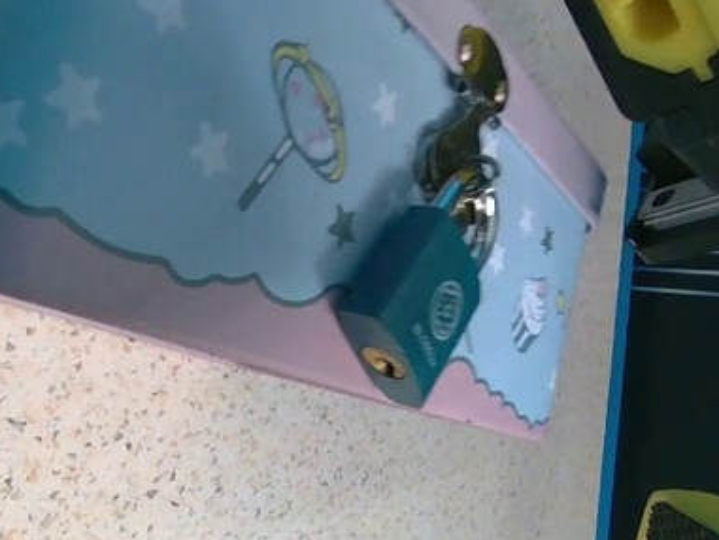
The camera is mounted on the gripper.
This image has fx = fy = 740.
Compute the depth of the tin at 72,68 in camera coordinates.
7.8 centimetres

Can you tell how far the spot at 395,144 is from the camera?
12.4 centimetres

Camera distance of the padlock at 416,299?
12.0 centimetres

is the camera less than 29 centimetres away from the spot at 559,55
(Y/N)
N

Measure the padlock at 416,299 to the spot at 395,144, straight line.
2.6 centimetres

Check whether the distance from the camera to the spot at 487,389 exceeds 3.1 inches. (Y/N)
Y

